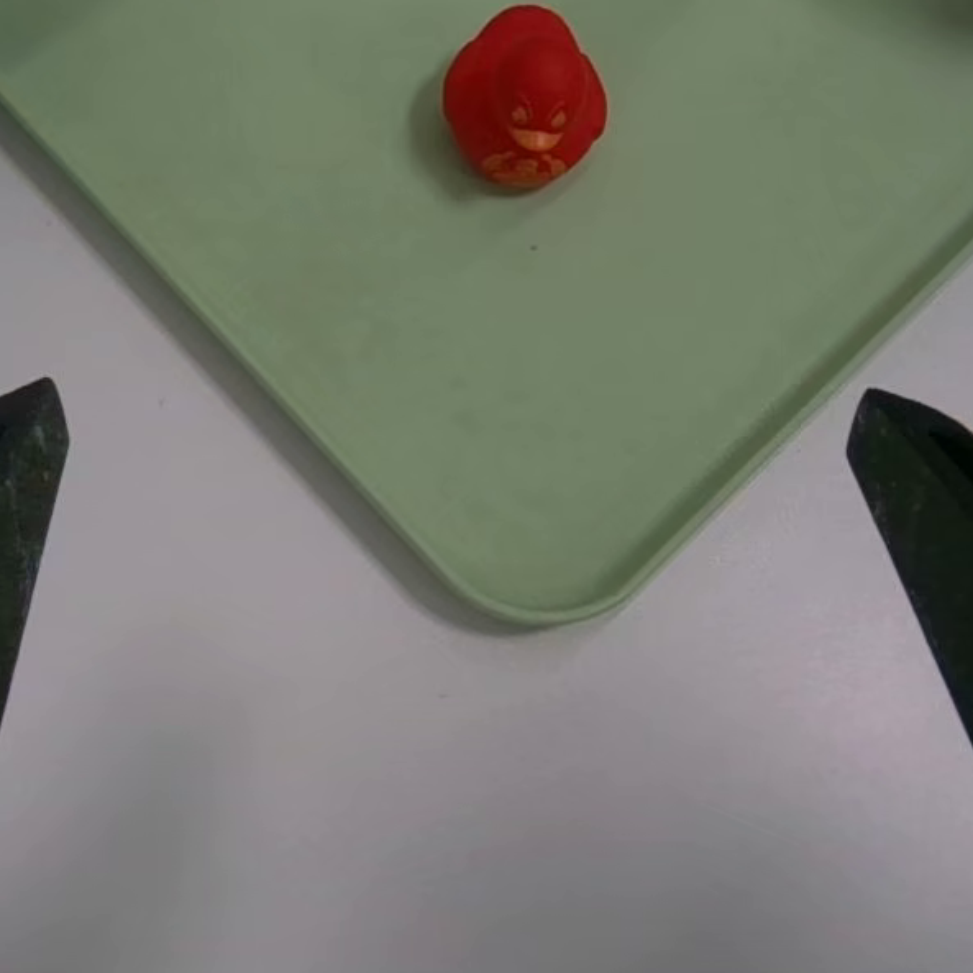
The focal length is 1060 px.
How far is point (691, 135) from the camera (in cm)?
32.1
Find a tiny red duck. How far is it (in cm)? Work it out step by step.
Pixel: (522, 77)
Edge pixels: (479, 33), (566, 170)
Apparent size = √((566 - 479)² + (170 - 33)²) = 162 px
True size ≈ 4.6 cm
Distance from the camera = focal length × true size / apparent size = 1060 × 4.6 / 162 = 30.1 cm
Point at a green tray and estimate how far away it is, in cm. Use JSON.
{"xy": [552, 356], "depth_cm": 29.4}
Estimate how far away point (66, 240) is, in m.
0.296
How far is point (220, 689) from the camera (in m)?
0.262
